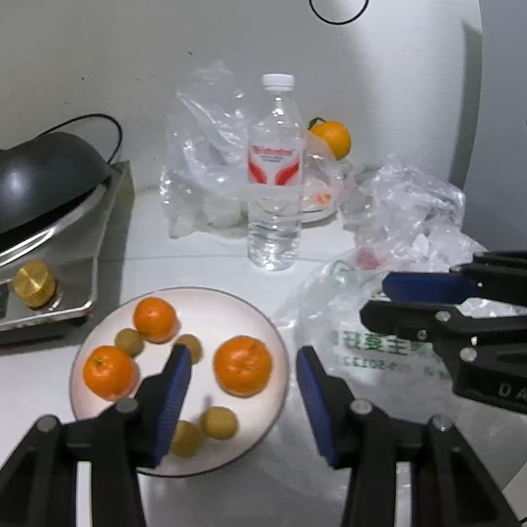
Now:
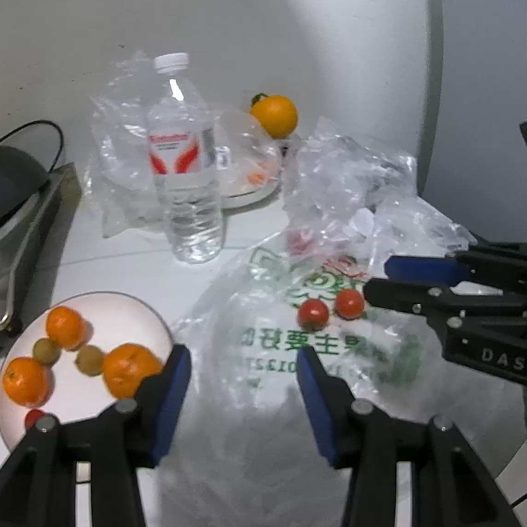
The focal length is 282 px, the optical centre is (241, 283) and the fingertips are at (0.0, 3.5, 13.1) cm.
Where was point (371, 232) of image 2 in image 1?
[428, 255]
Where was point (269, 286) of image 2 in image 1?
[346, 295]
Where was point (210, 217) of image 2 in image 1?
[293, 229]
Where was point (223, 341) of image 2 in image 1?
[308, 340]
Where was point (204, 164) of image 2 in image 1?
[300, 180]
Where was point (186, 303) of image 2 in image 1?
[272, 306]
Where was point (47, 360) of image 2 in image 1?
[132, 351]
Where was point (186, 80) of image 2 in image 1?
[291, 101]
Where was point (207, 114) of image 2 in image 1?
[305, 136]
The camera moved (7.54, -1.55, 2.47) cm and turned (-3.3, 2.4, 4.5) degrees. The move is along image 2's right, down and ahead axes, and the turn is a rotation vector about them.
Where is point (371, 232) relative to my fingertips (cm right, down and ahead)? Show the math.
In image 1: (428, 255)
Lens distortion: too large to triangulate
Estimated depth ≈ 26.3 cm
Right of the camera ≈ 13.4 cm
Down from the camera ≈ -5.2 cm
From the fingertips = (right, down, depth) − fingertips = (13.4, -5.2, 26.3) − (0.0, 3.5, 13.1) = (13.4, -8.7, 13.2) cm
Would closing now pinch that exact spot? no
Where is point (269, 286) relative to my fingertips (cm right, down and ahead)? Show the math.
In image 1: (346, 295)
Lens distortion: too large to triangulate
Estimated depth ≈ 26.0 cm
Right of the camera = (x − centre x) × depth ÷ focal length = (269 − 241) × 26.0 ÷ 282 = 2.6 cm
Down from the camera = (y − centre y) × depth ÷ focal length = (286 − 283) × 26.0 ÷ 282 = 0.3 cm
From the fingertips = (right, down, depth) − fingertips = (2.6, 0.3, 26.0) − (0.0, 3.5, 13.1) = (2.6, -3.2, 12.9) cm
Would closing now pinch that exact spot? no
